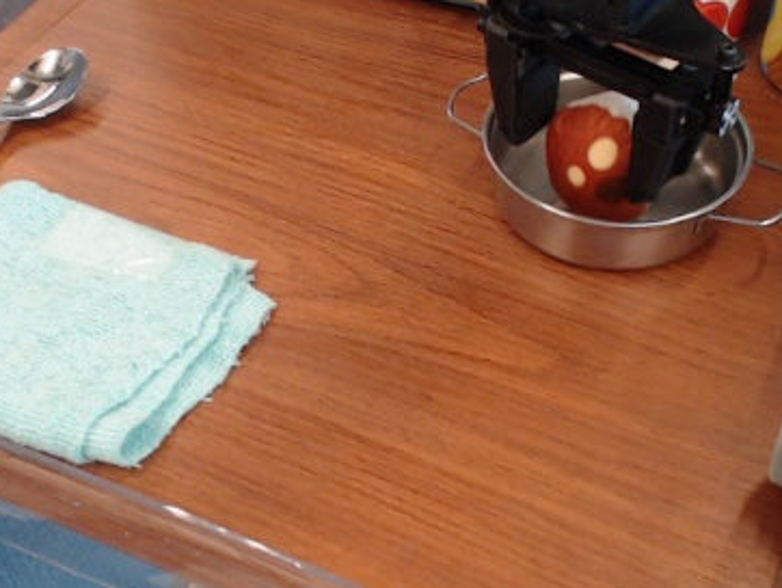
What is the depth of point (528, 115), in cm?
48.8
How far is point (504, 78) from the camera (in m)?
0.472
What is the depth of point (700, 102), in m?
0.431
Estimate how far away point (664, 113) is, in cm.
43.0
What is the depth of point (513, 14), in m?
0.462
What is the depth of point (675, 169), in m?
0.473
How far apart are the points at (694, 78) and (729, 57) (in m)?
0.014
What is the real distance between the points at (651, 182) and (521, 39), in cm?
6.7
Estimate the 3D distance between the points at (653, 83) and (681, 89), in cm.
1.2
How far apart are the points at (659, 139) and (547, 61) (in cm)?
6.3
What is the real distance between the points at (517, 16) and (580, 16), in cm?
3.3
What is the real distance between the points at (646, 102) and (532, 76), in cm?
5.8
